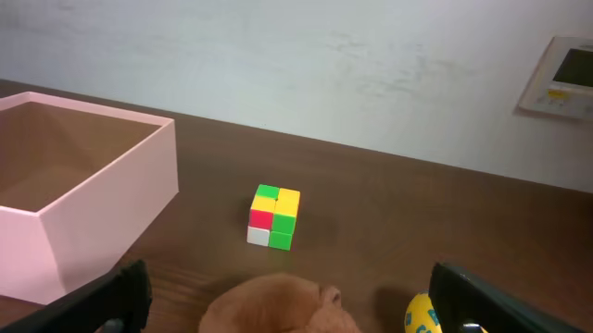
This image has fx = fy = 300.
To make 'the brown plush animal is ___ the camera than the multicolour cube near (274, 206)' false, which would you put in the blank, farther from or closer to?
farther from
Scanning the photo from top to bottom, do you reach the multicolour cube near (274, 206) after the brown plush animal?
no
